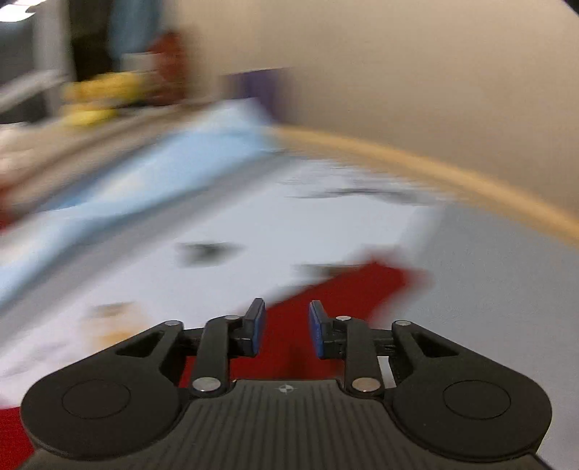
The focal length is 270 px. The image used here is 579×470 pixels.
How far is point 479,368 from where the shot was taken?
5.4 cm

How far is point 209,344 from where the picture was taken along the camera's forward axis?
0.076 m

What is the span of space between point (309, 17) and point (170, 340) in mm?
1230

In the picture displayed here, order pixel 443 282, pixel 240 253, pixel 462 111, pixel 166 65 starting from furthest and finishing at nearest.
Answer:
pixel 166 65, pixel 462 111, pixel 240 253, pixel 443 282

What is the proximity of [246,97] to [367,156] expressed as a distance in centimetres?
71.3

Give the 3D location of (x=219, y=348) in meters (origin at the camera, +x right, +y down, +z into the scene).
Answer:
(-0.020, 0.031, 0.074)

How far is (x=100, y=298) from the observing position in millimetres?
307

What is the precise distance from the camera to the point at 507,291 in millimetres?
267

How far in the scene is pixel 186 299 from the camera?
305mm

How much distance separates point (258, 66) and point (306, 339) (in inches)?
50.85

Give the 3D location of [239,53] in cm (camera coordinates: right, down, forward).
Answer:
(-25.0, -97.6, 112.1)

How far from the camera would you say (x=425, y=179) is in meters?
0.485

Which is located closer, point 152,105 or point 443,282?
point 443,282

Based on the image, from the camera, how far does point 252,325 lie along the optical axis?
97 millimetres

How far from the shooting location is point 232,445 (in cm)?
3.9

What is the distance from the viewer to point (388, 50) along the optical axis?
0.726 metres

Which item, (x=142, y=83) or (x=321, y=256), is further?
(x=142, y=83)

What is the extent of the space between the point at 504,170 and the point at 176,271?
3.103 feet

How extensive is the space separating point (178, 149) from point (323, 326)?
0.644 m

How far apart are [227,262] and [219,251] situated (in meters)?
0.029

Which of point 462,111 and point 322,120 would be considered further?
point 322,120

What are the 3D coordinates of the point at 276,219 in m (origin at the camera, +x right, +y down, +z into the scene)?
(-0.018, -0.039, 0.433)

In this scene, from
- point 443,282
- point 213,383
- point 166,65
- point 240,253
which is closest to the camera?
point 213,383
